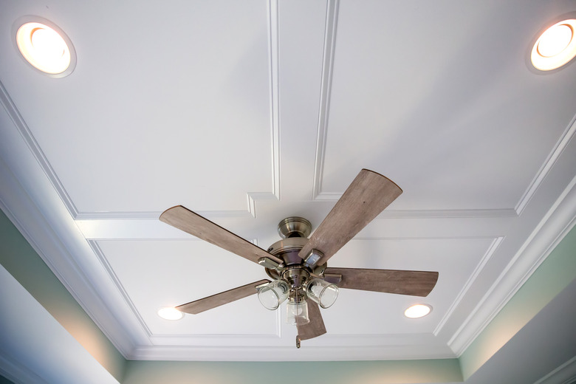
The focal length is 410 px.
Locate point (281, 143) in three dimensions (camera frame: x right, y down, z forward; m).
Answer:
(-0.02, -0.17, 1.45)

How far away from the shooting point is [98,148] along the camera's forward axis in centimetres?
148

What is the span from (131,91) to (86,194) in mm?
545

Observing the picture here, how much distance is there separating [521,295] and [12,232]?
231cm

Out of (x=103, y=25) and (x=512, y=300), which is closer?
(x=103, y=25)

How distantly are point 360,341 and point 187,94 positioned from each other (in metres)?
1.94

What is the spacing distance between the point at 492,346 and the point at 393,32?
187cm

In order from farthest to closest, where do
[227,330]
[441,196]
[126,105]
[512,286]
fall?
[227,330] > [512,286] > [441,196] > [126,105]

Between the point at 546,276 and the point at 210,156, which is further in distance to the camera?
the point at 546,276

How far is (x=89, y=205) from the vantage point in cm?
168

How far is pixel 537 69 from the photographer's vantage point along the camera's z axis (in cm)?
126

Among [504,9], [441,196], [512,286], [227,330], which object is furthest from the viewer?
[227,330]

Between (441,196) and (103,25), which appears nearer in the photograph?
(103,25)

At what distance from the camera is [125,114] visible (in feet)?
4.52

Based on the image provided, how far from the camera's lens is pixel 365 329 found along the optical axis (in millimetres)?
2482

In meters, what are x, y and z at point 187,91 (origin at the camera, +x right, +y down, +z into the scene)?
(-0.32, -0.32, 1.31)

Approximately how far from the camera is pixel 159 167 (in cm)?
154

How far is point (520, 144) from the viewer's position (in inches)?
58.1

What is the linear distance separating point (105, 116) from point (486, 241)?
162 centimetres

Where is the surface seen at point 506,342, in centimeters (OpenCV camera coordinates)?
(112, 77, 212)

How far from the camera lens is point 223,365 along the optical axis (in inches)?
105

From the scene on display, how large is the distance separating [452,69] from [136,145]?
1080 mm

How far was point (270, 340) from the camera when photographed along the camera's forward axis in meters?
2.56
